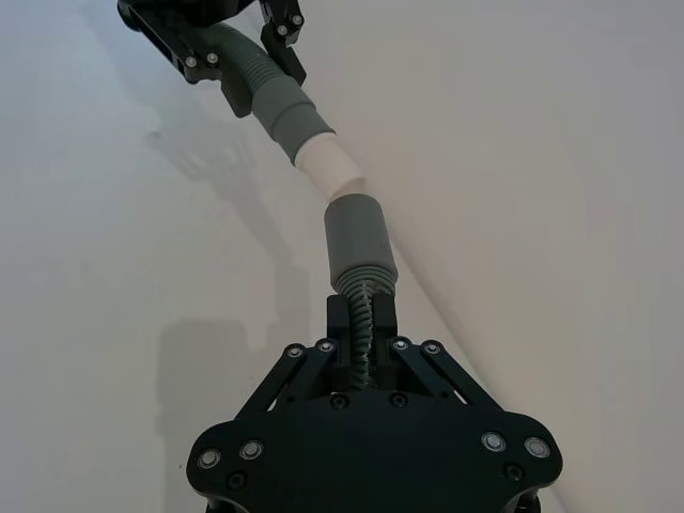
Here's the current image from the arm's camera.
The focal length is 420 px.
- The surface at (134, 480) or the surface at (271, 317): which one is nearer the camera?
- the surface at (134, 480)
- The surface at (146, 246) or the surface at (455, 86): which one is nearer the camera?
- the surface at (146, 246)
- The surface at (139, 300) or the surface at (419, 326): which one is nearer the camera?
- the surface at (139, 300)
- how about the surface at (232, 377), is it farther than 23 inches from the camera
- no
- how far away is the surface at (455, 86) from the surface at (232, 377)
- 12.7 inches
